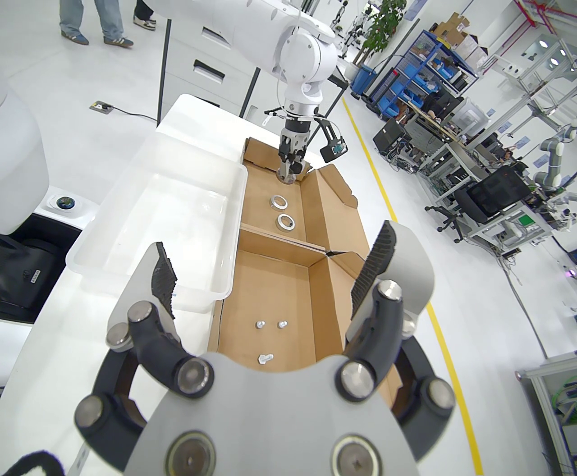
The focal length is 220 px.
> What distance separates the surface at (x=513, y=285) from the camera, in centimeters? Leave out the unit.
301.5
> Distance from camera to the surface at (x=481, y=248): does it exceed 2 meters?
Yes
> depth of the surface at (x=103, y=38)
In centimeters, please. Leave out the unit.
194.4
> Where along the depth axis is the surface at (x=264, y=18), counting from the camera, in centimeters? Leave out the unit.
34.9
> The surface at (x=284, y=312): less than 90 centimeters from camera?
Yes
